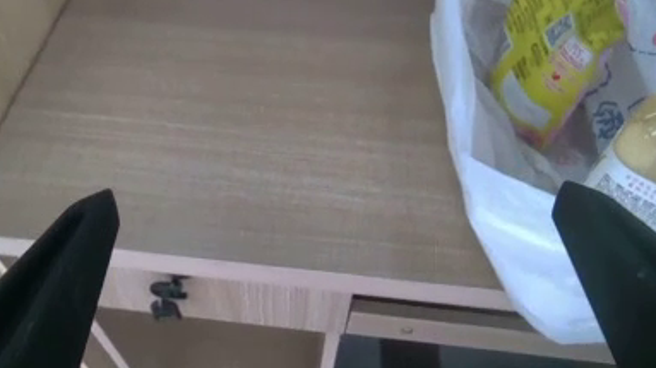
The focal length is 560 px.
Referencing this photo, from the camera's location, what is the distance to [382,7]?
60.4 centimetres

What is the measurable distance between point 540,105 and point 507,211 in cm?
16.1

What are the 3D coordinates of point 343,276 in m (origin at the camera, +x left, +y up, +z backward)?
(-0.010, -0.067, -0.406)

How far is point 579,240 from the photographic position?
12.4 cm

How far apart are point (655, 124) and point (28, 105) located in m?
0.464

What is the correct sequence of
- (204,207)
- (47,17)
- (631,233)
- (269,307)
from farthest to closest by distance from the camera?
(47,17) → (269,307) → (204,207) → (631,233)

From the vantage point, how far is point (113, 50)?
530mm

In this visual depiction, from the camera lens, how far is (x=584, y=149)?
0.472 m

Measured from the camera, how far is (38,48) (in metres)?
0.519

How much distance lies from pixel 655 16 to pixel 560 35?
0.067 meters

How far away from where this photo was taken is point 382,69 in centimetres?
54.5

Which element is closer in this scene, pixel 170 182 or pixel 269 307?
pixel 170 182

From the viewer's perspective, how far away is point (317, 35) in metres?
0.568

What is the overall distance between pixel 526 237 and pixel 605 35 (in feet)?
0.528

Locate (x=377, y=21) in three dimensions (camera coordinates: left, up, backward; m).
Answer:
(-0.047, 0.161, -0.589)

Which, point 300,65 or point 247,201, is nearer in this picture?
point 247,201

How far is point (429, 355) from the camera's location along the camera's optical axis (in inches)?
43.26
